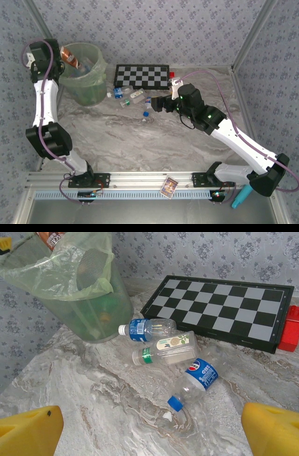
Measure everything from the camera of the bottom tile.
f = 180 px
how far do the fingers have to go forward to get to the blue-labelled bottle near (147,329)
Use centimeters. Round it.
I'd say 38 cm.
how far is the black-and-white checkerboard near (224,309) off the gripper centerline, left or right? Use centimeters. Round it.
Close to 19 cm to the right.
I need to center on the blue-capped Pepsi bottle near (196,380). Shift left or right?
Right, as far as I can tell.
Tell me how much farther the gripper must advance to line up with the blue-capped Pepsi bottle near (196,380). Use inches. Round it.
9 in ahead.
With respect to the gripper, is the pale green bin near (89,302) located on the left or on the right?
My answer: left.
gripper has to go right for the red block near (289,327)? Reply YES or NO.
YES.
